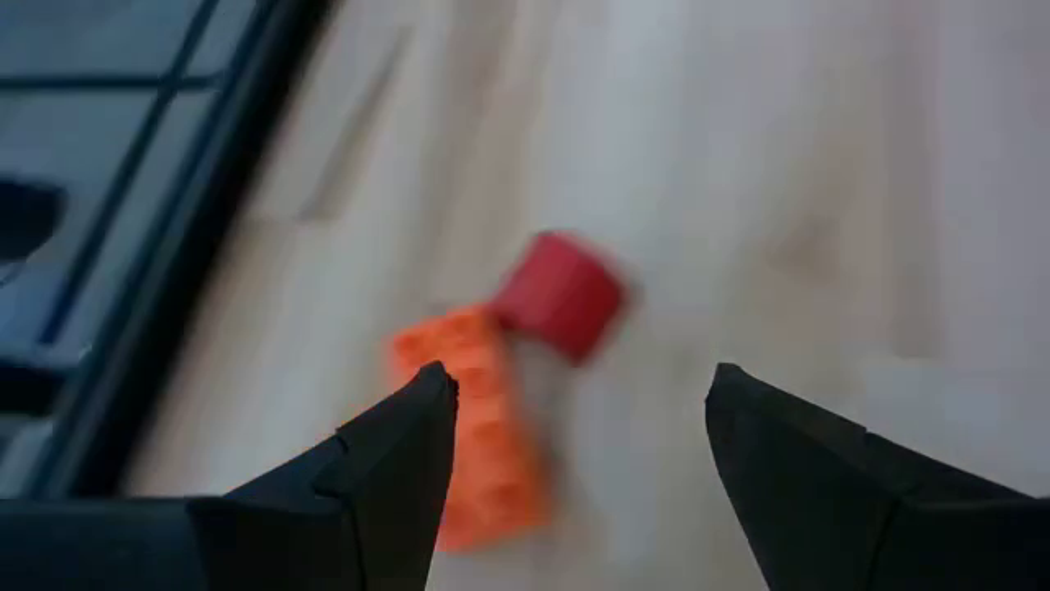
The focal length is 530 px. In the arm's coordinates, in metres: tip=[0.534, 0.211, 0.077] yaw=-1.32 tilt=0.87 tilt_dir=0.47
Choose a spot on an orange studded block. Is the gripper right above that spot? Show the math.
Orange studded block: at (497, 506)
Spot straight below the gripper: (609, 446)
Error right in the picture ≈ -0.027 m
Error up in the picture ≈ -0.018 m
Picture right, in the arm's axes = (cos(yaw), sin(yaw)) = (cos(-1.32), sin(-1.32)) = (0.248, -0.969)
Picture up, in the arm's axes = (-sin(yaw), cos(yaw)) = (0.969, 0.248)
Move = error right · picture right + error up · picture up = -0.027 · (0.248, -0.969) + (-0.018) · (0.969, 0.248) = (-0.024, 0.022) m
Target = tip + move = (0.534, 0.211) + (-0.024, 0.022) = (0.510, 0.233) m
Length of the move = √((-0.024)² + 0.022²) = 0.033 m
Lined up (within 0.02 m)? 0.033 ≥ 0.02, so no
